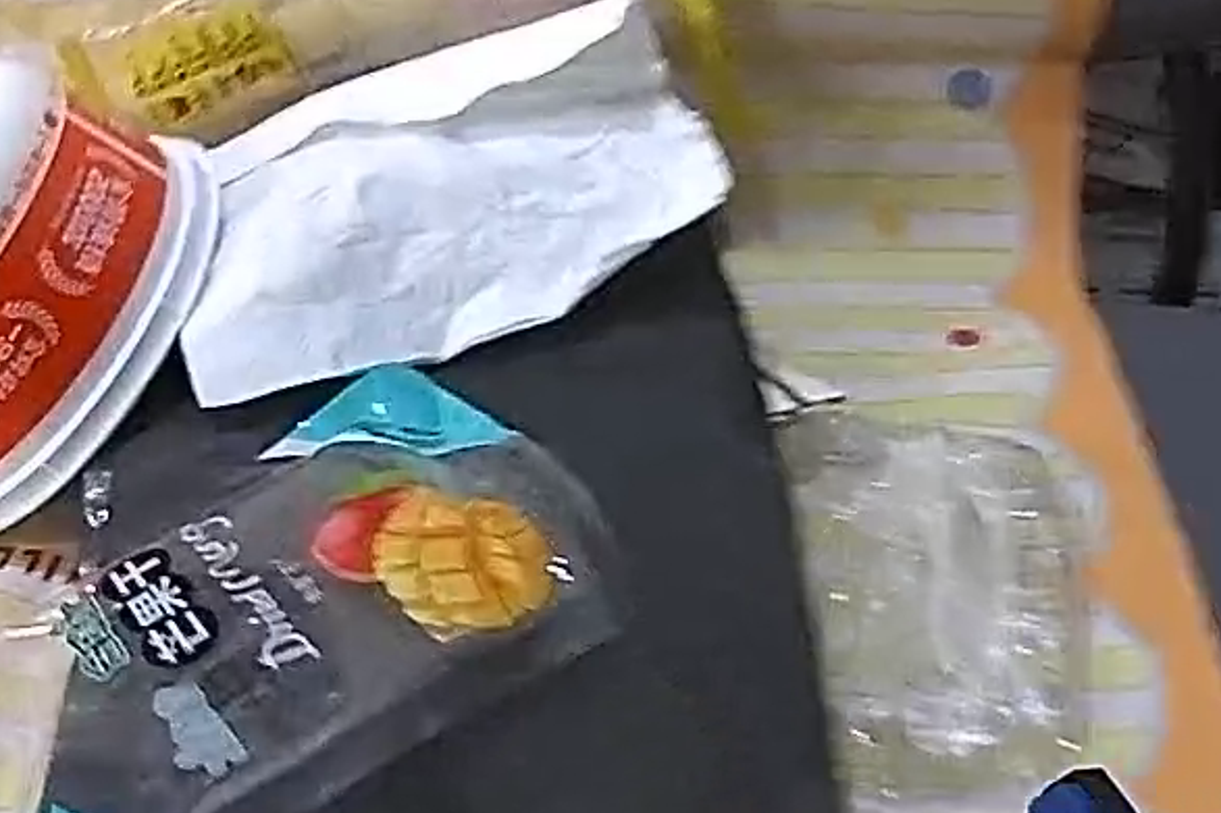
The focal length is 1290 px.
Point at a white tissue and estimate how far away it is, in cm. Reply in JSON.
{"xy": [439, 204], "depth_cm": 34.5}
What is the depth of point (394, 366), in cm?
33.3
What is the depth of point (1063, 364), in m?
0.394
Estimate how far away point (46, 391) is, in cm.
32.2
